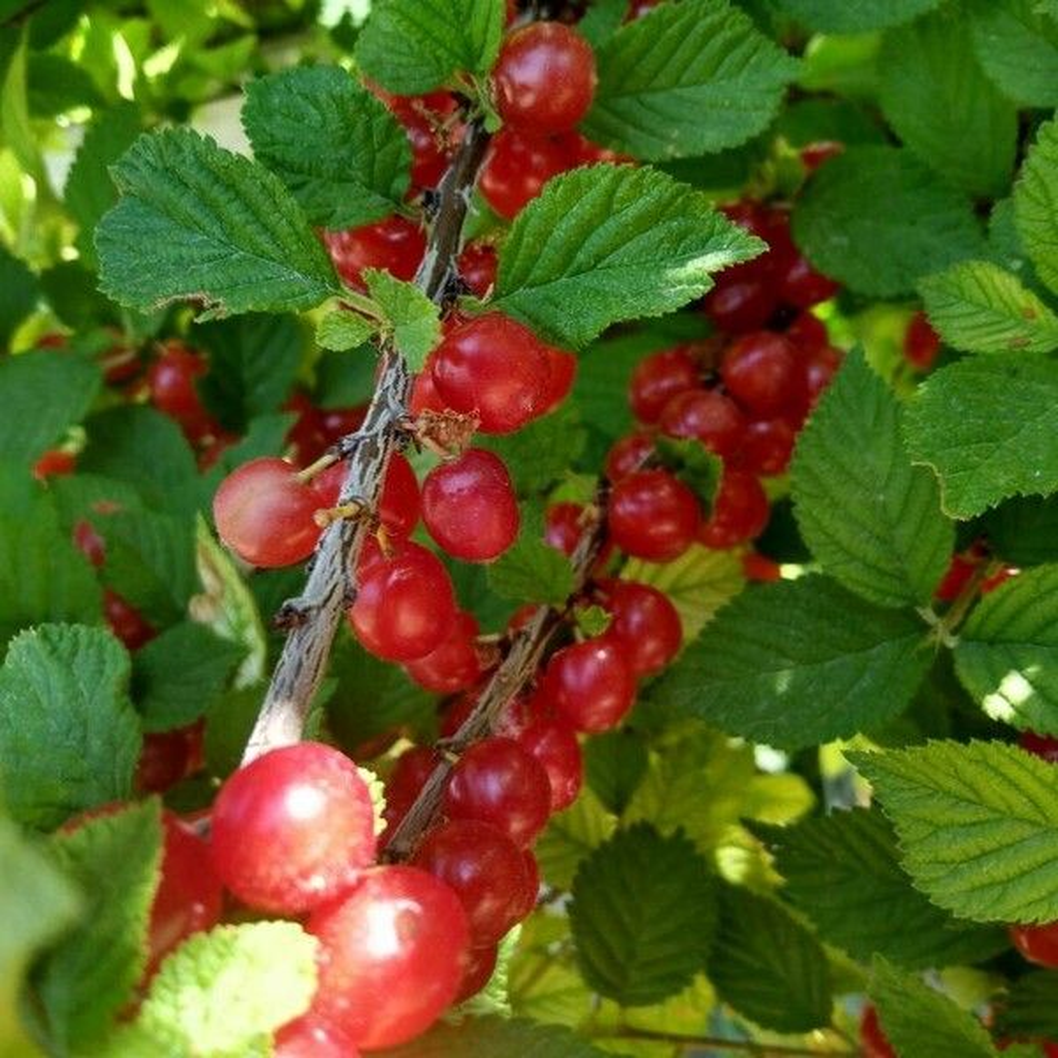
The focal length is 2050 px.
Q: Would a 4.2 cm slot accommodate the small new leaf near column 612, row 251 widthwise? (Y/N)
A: Y.
